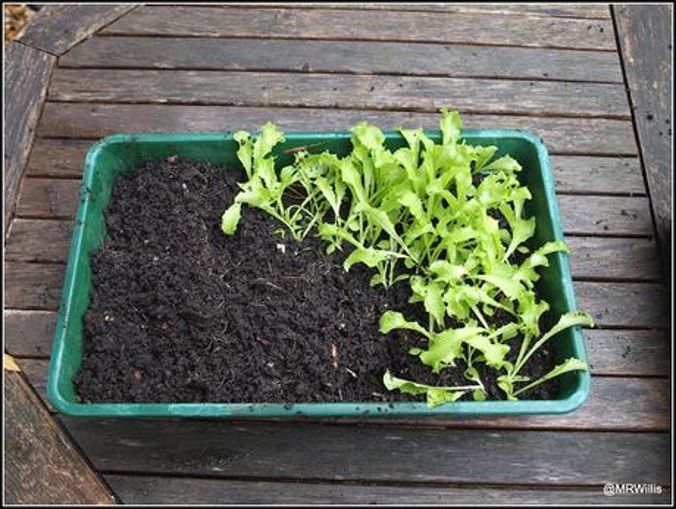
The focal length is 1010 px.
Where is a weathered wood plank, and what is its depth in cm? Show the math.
Pixel: (572, 209)
Opposite edges: (21, 196), (647, 214)
Span in pixels = √((647 − 21)² + (214 − 196)²) = 626 px
True span ≈ 52.3 cm
Distance = focal length × true span / span in pixels = 1010 × 52.3 / 626 = 84.4 cm
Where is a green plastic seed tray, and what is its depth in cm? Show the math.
Pixel: (338, 143)
Opposite edges: (69, 267), (572, 284)
Span in pixels = √((572 − 69)² + (284 − 267)²) = 503 px
True span ≈ 37.3 cm
Distance = focal length × true span / span in pixels = 1010 × 37.3 / 503 = 74.9 cm
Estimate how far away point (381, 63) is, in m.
0.912
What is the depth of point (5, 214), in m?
0.843
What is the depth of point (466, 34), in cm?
92.8
